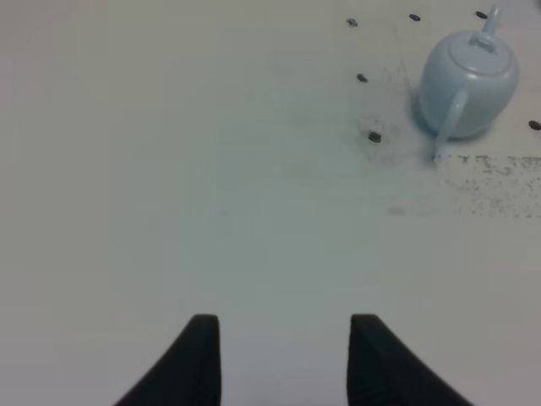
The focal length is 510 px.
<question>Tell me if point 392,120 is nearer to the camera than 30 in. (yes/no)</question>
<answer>Yes.</answer>
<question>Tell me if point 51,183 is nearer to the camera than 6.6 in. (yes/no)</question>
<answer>No.</answer>
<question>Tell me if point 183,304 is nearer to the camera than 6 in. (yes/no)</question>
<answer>No.</answer>
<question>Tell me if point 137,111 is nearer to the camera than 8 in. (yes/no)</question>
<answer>No.</answer>
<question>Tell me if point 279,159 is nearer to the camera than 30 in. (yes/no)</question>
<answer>Yes.</answer>
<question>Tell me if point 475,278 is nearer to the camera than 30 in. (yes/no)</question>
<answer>Yes.</answer>
